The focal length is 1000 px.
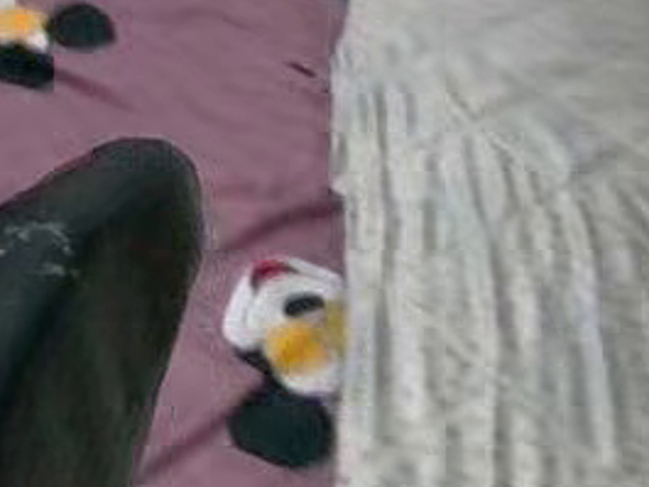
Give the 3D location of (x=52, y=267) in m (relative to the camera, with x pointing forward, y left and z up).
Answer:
(0.074, 0.019, -0.002)

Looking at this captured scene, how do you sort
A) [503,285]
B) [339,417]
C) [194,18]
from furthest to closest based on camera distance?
[194,18] → [503,285] → [339,417]

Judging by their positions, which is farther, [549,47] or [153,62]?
[549,47]

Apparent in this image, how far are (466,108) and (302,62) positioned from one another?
0.135m

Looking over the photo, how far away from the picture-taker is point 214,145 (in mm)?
666

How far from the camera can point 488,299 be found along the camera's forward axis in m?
0.638

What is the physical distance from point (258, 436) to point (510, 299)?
8.03 inches

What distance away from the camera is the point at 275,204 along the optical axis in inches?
24.76

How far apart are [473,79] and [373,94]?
9.7 cm

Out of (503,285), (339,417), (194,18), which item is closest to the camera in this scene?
(339,417)

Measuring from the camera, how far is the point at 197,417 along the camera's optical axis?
51.0 centimetres

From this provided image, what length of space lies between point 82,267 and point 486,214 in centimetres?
63.6

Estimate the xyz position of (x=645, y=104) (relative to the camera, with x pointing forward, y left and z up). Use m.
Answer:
(0.841, -0.279, 0.121)

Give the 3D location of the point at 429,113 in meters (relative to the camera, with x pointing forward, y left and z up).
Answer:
(0.773, -0.082, 0.101)

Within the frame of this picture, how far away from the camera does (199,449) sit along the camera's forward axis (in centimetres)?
50.5

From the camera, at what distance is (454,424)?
1.851ft

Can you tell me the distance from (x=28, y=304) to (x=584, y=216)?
2.217 ft

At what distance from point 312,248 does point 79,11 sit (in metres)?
0.282

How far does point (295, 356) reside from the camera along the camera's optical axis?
1.817ft

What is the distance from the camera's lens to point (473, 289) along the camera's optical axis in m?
0.641

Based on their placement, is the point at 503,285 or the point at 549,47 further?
the point at 549,47

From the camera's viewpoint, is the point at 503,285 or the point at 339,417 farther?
the point at 503,285

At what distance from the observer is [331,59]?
31.61 inches
